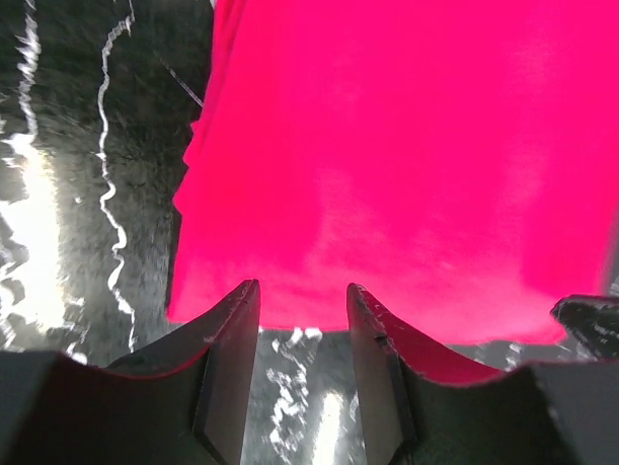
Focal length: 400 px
<question>What's the depth to pixel (391, 15) (centimetres)? Leave out the unit.</question>
<answer>17.1</answer>
<question>how far away is pixel (569, 181) from the camera in this shot
Use centimetres. Leave out the unit.</question>
<answer>21.4</answer>
<question>Find out if pixel (426, 176) is farther than 33 centimetres from the camera
Yes or no?</question>
<answer>No.</answer>
<question>how far away is pixel (220, 231) from the camera in this shot
Use centimetres. Leave out the unit.</question>
<answer>18.6</answer>
<question>Does pixel (144, 205) sit beyond the 9.1 centimetres mark from the camera? Yes or no?</question>
<answer>Yes.</answer>
<question>Not the pixel distance, the real one: how far is pixel (220, 231) from pixel (56, 297) (centimetres)? Leave out the unit.</question>
<answer>8.3</answer>
<question>Give me the range from the camera to pixel (172, 246). Use centimetres. Leave out the unit.</question>
<answer>19.3</answer>
<question>What distance separates pixel (56, 297) from the camera (centimetres)? Leave out the unit.</question>
<answer>18.3</answer>
